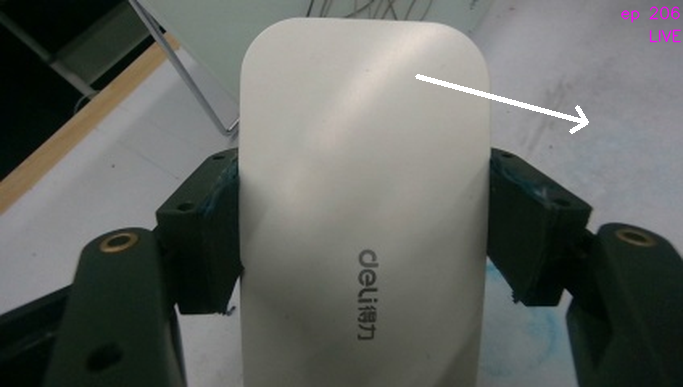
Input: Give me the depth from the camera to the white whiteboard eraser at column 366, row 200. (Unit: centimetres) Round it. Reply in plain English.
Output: Seen from the camera, the white whiteboard eraser at column 366, row 200 lies at a depth of 8 centimeters.
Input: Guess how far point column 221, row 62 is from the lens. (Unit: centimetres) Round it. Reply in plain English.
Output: Point column 221, row 62 sits 13 centimeters from the camera.
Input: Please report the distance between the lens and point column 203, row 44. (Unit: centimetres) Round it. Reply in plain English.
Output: By my estimate, point column 203, row 44 is 13 centimeters from the camera.
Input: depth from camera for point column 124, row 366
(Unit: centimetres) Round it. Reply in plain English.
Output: From the lens, point column 124, row 366 is about 4 centimeters away.
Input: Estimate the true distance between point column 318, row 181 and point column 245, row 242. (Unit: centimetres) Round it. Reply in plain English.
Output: Straight-line distance, point column 318, row 181 to point column 245, row 242: 2 centimeters.
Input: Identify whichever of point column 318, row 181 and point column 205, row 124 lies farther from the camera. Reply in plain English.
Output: Between point column 318, row 181 and point column 205, row 124, the object deeper in the scene is point column 205, row 124.
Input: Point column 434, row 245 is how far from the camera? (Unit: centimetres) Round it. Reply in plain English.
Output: Along the camera's viewing axis, point column 434, row 245 is 8 centimeters out.
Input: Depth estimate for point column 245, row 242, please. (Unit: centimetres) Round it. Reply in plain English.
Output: Looking through the camera, point column 245, row 242 is about 8 centimeters away.
